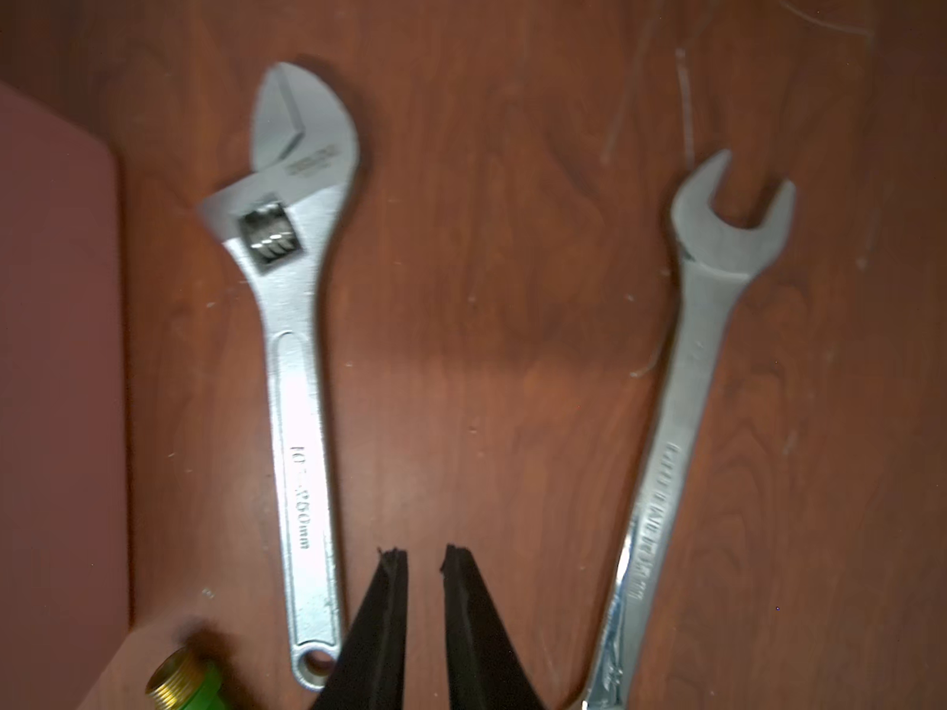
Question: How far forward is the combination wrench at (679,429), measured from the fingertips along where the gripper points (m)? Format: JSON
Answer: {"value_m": 0.067}

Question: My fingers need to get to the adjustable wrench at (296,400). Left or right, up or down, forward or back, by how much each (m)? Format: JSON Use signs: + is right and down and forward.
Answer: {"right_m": -0.056, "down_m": -0.001, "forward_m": 0.071}

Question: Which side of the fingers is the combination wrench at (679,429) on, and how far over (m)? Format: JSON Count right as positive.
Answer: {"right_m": 0.097}

